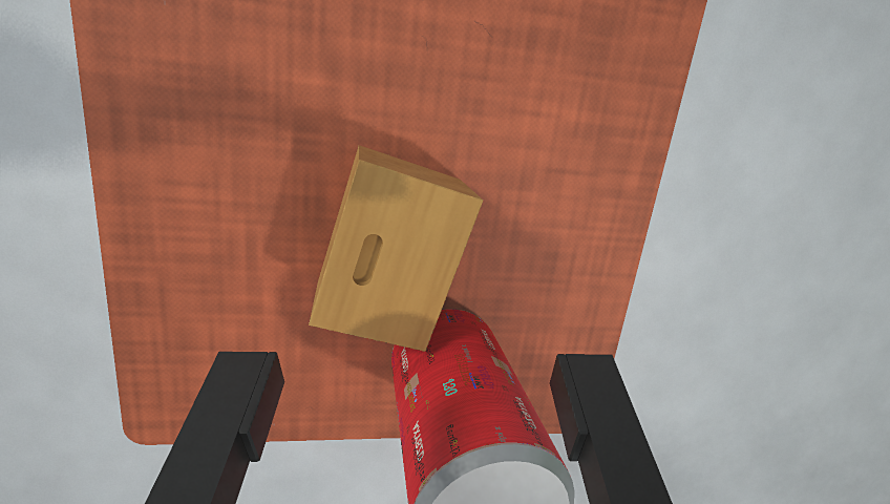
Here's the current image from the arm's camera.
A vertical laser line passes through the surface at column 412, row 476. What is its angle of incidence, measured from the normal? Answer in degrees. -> 90
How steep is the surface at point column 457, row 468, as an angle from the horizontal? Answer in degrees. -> 45
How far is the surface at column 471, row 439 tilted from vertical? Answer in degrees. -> 0
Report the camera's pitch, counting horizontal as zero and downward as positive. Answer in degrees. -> 68
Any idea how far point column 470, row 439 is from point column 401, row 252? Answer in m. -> 0.08
